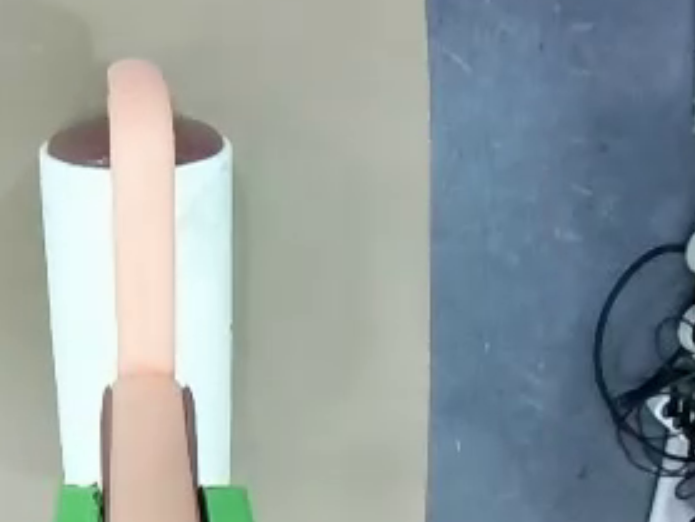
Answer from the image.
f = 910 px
Operator: Who is nearer to the camera, the point at <538, 48> or the point at <448, 488>?
Robot: The nearer one is the point at <538, 48>.
Operator: Which is closest to the camera between the point at <686, 21> and the point at <33, 86>?
Robot: The closer one is the point at <33, 86>.
Operator: What is the true 3D distance from the point at <33, 86> to the point at <368, 63>? Give it in centimeters.
Robot: roughly 8.9cm
Operator: What's the range from the camera to the point at <8, 428>? Give it in centimeters.
Robot: It's roughly 24.3cm from the lens.
Operator: What's the z-distance of the point at <368, 63> from the camera? Give it in centimeters.
Robot: It's 24.2cm away.
Operator: distance the point at <448, 488> and the point at <686, 21>
Give it in centimeters.
Robot: Looks like 77.9cm.
